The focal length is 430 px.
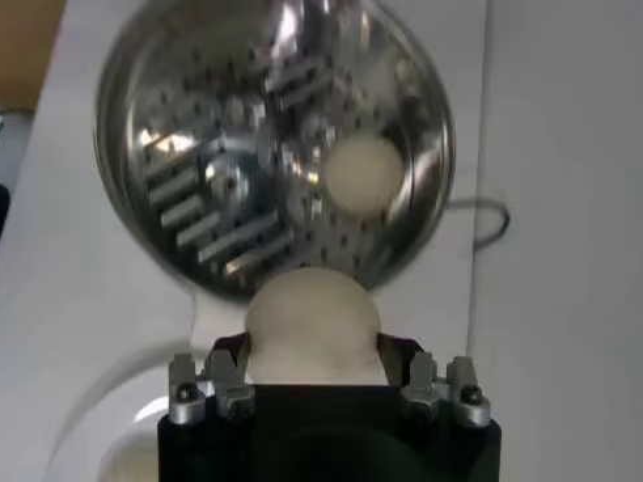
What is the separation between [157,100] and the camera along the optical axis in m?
0.37

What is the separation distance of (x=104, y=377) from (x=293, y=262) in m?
0.27

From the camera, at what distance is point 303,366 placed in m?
0.23

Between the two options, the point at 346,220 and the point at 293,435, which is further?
the point at 346,220

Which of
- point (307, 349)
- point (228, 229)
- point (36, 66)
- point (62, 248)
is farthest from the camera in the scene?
point (36, 66)

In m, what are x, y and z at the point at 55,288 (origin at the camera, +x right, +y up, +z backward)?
(-0.308, -0.055, -0.474)

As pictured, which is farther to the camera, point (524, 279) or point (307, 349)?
point (524, 279)

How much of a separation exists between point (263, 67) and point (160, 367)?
0.34 metres

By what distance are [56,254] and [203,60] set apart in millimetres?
285

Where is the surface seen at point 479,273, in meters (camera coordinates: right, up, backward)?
(0.217, -0.044, -0.606)

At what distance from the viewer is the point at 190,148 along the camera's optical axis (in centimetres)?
38.4

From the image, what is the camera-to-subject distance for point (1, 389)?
17.46 inches

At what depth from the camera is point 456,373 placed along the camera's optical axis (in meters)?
0.17

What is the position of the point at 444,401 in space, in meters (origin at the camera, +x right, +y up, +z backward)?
(0.045, -0.060, -0.162)

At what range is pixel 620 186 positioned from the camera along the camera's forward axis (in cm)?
68.9

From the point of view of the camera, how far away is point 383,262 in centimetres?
36.6

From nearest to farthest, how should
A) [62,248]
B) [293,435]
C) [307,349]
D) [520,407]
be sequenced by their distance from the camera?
[293,435]
[307,349]
[62,248]
[520,407]

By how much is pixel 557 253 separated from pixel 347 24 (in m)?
0.46

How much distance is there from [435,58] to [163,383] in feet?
1.91

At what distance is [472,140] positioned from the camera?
64.3 cm

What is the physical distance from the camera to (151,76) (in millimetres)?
363

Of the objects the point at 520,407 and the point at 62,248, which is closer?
the point at 62,248

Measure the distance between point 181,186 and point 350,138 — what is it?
6.46 inches
